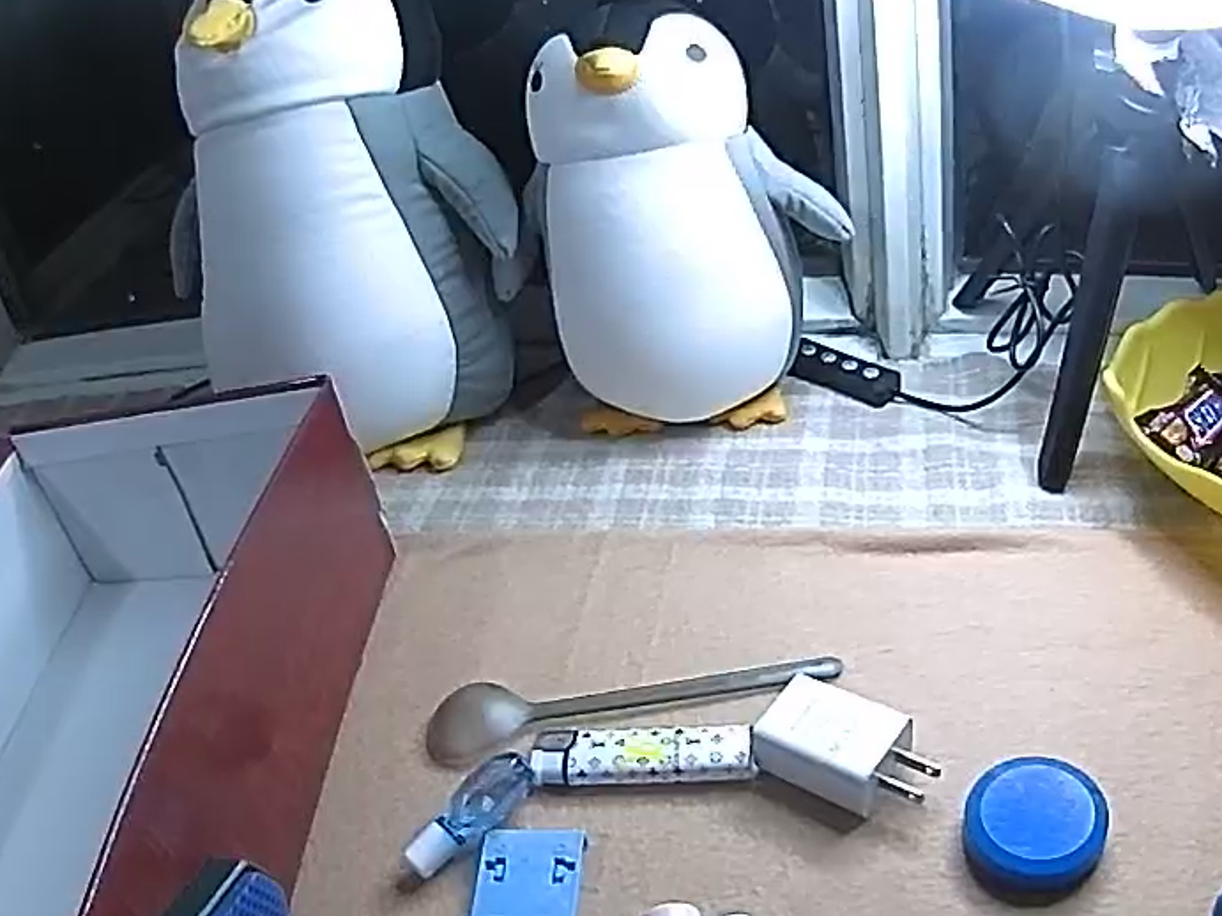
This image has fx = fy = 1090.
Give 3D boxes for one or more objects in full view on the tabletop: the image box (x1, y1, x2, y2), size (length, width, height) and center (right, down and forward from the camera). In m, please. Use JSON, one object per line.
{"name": "blue round container", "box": [962, 757, 1109, 900], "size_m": [0.048, 0.046, 0.015], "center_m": [0.141, 0.125, 0.334]}
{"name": "white power adapter", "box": [752, 676, 941, 819], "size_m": [0.058, 0.036, 0.024], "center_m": [0.082, 0.106, 0.370]}

